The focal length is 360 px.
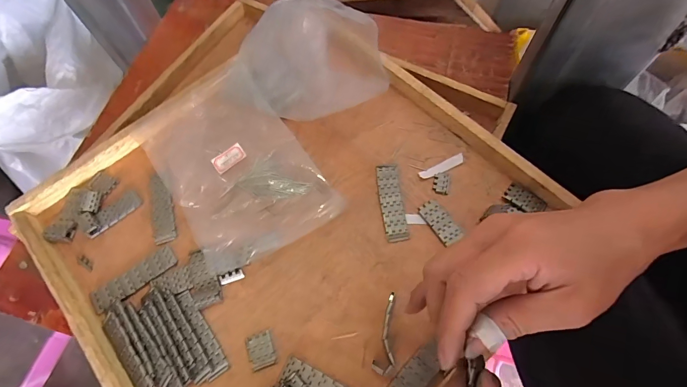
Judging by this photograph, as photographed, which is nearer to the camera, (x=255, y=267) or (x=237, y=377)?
(x=237, y=377)

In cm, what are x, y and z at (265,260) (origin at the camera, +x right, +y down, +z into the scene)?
(-7.4, 6.3, 34.3)

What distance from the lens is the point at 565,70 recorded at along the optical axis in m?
0.376

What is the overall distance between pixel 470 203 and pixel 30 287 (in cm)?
46.6

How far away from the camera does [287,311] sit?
0.321m

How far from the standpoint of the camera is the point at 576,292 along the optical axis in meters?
0.173

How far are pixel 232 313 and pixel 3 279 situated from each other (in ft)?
0.916

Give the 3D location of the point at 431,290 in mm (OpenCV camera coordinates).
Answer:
(47, 52, 195)

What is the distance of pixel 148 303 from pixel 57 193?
165 millimetres

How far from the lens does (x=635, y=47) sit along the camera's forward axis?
33.5 cm

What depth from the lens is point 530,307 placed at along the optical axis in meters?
0.181

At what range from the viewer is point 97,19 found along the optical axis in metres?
0.521

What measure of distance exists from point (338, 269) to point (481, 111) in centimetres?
25.8

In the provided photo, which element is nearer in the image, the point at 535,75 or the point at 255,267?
the point at 255,267

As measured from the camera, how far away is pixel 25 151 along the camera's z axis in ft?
2.167

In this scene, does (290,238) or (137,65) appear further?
(137,65)

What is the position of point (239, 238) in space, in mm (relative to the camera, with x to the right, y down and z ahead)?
(-99, 43, 349)

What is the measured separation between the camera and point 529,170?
0.340 metres

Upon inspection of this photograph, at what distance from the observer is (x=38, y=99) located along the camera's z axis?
22.86 inches

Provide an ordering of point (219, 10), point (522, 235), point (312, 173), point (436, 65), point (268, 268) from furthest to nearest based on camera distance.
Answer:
1. point (219, 10)
2. point (436, 65)
3. point (312, 173)
4. point (268, 268)
5. point (522, 235)

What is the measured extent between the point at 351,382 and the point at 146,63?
48.6 cm

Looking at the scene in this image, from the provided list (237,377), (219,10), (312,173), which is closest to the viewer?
(237,377)

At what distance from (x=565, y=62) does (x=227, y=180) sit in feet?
1.197
